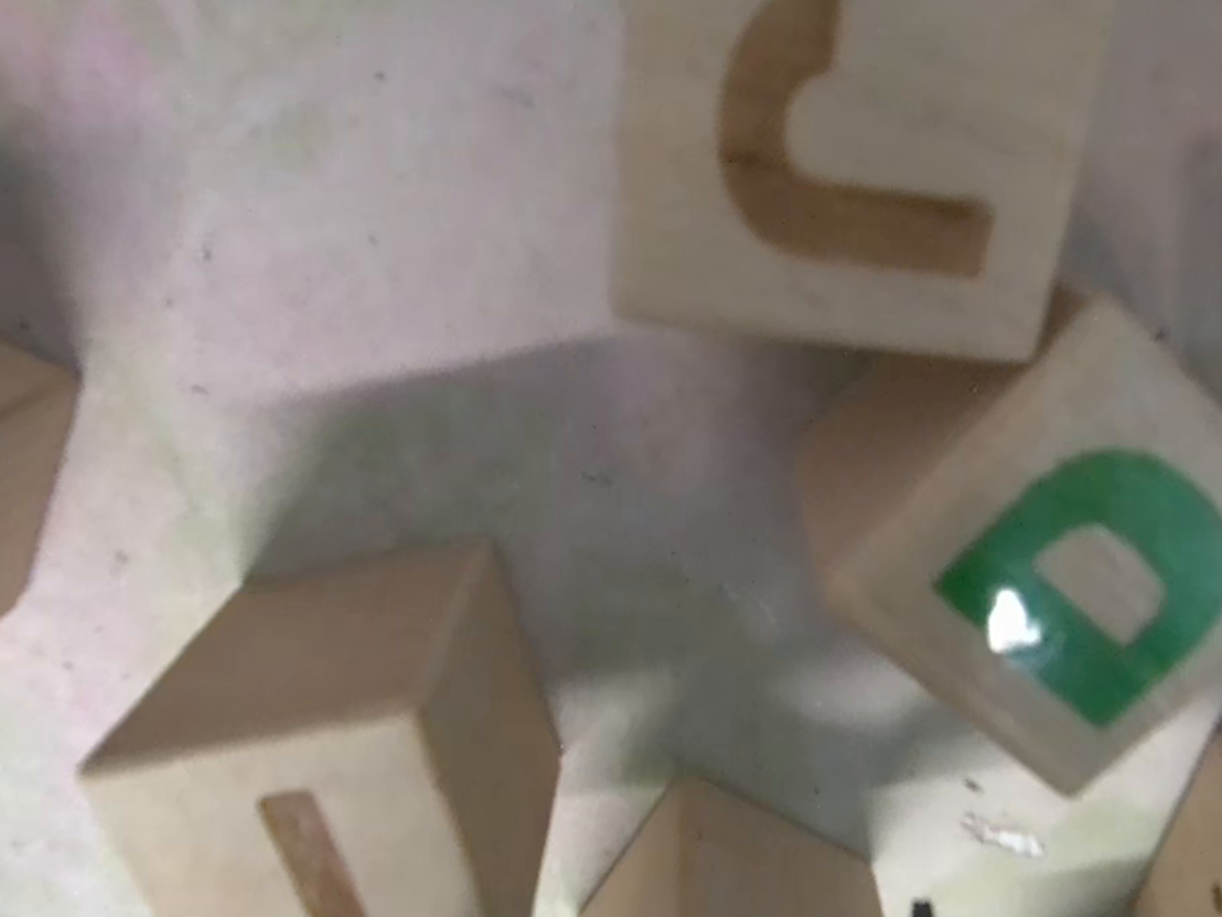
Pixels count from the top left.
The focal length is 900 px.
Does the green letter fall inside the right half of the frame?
yes

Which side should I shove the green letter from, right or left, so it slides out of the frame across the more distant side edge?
right

